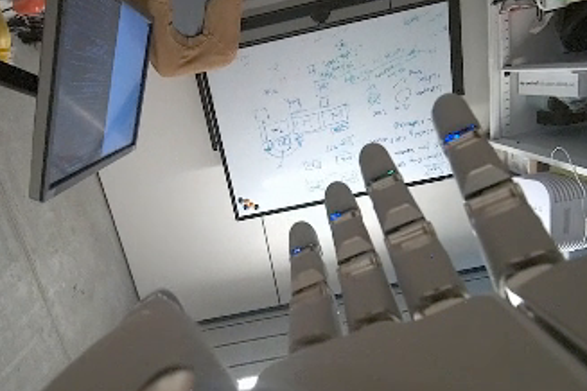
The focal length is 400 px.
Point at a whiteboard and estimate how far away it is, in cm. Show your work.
Location: (322, 92)
Endpoints: (219, 136), (451, 87)
Size in the image = sqrt((451 - 219)**2 + (136 - 87)**2) = 237 px
Physical size ~ 114.5 cm
Distance from the camera = focal length * physical size / size in the image = 400 * 114.5 / 237 = 193.2 cm
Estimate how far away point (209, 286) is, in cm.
251.1
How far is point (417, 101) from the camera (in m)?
1.928
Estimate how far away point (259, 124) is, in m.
1.983
